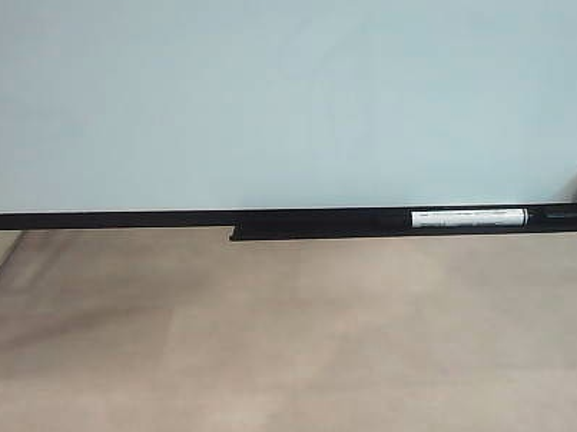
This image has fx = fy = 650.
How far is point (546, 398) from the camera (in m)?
1.36
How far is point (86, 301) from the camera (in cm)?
167.5
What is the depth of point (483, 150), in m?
0.58
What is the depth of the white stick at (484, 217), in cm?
60.5
